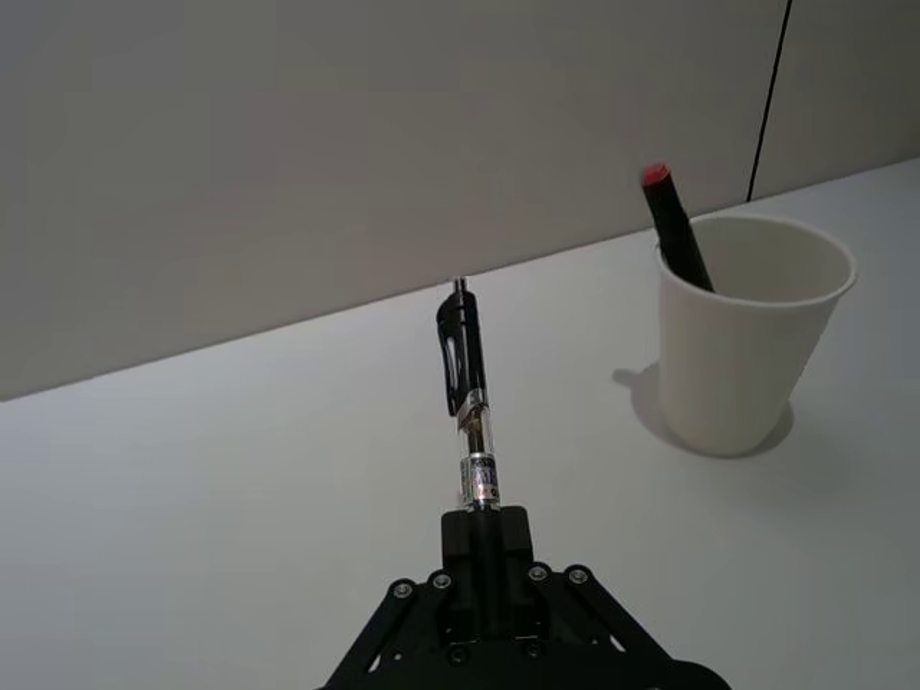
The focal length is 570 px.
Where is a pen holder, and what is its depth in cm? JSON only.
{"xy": [743, 334], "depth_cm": 24.6}
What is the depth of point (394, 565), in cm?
28.2
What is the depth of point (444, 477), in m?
0.321
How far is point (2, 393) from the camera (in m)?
0.414
